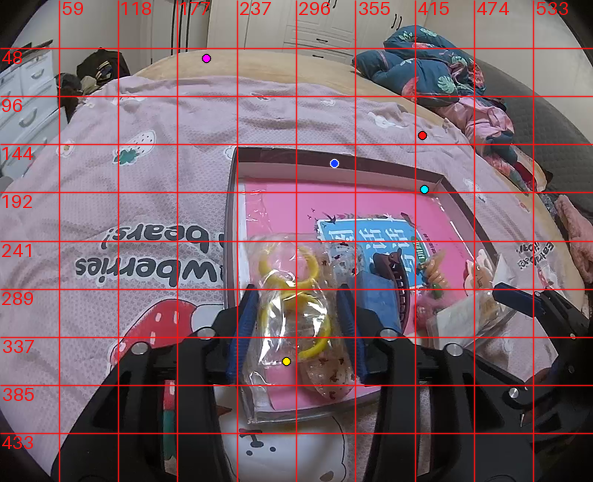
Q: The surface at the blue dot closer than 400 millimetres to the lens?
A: Yes.
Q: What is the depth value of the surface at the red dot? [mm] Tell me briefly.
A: Depth: 466 millimetres.
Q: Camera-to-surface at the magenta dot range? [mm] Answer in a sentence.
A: The camera is 757 millimetres from the surface at the magenta dot.
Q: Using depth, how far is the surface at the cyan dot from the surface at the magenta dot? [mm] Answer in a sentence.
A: My estimate is 1069 millimetres.
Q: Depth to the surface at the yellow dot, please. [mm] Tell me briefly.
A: Approximately 108 millimetres.
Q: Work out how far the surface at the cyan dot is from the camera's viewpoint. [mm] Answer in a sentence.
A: The surface at the cyan dot sits about 300 millimetres away.
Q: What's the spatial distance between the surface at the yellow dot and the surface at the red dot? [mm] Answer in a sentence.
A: My estimate is 576 millimetres.
